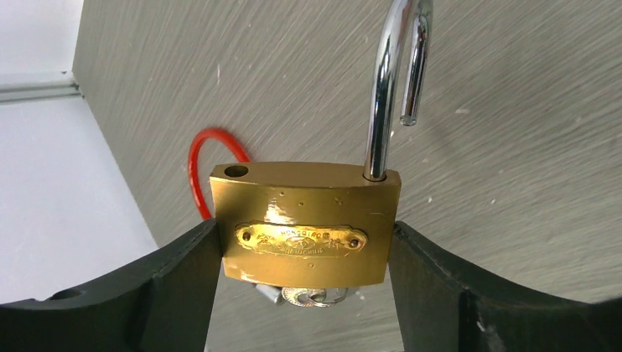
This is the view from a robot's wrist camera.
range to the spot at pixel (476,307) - 0.070 meters.
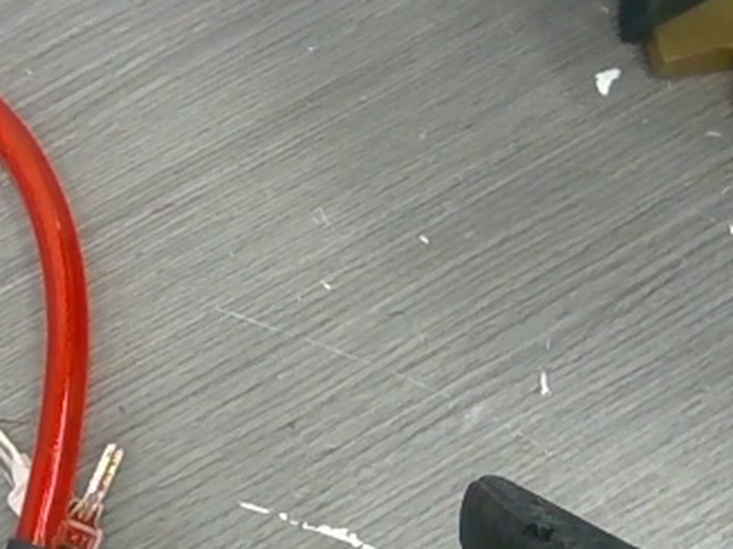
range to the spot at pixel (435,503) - 0.287 meters.
